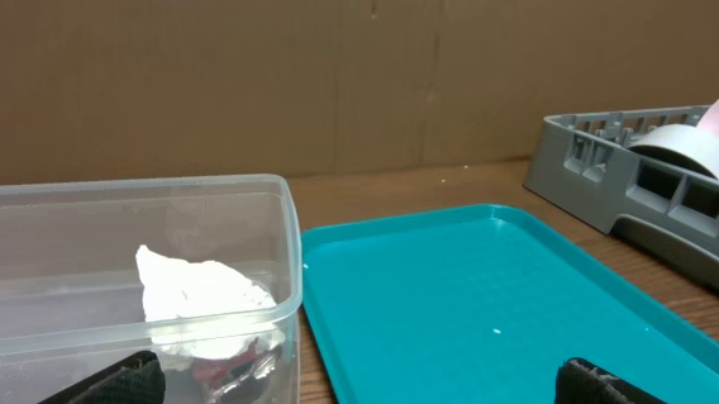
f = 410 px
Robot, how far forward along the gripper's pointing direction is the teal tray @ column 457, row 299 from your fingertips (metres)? 0.245 m
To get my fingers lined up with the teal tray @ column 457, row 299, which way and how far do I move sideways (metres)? 0.089 m right
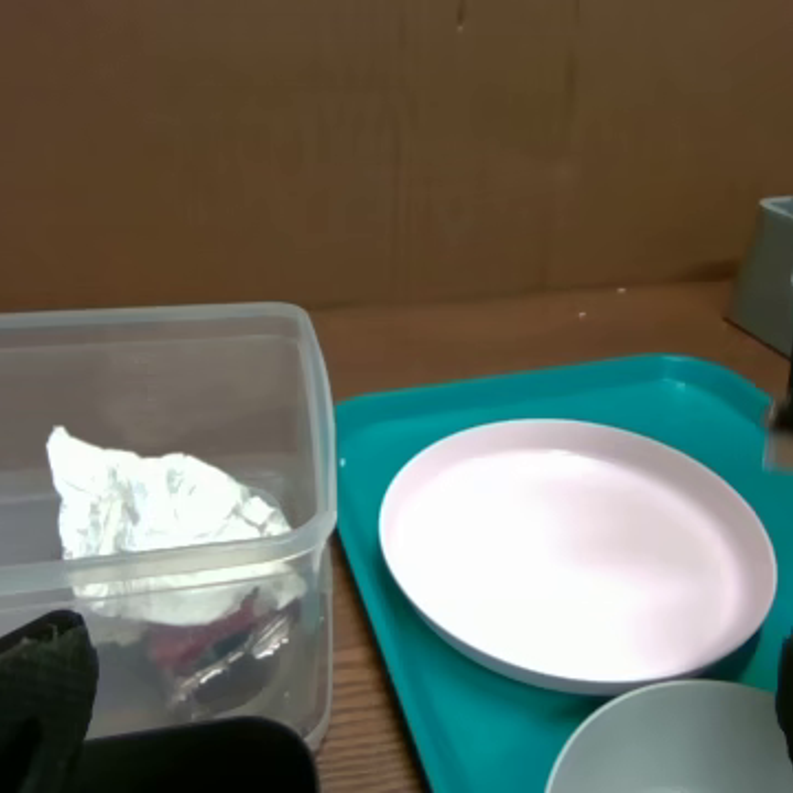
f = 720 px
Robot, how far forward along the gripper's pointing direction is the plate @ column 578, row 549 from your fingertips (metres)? 0.218 m
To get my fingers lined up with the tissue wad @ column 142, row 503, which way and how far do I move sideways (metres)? 0.120 m left
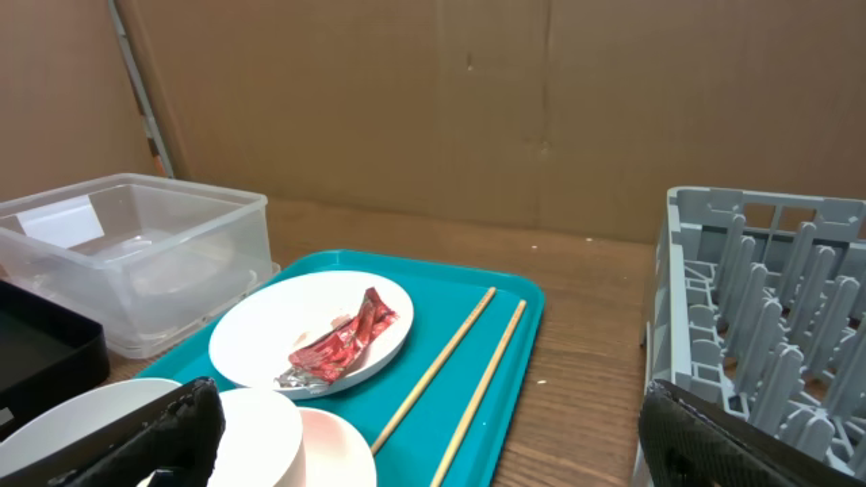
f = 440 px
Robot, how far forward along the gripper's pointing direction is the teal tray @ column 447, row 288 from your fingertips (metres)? 0.351 m
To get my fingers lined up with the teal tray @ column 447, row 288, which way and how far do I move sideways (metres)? 0.017 m right
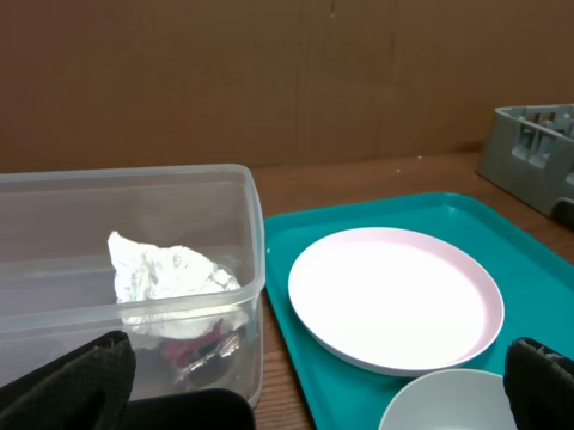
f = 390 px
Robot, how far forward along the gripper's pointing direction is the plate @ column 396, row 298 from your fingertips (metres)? 0.218 m
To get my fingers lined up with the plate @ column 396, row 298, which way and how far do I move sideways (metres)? 0.069 m right
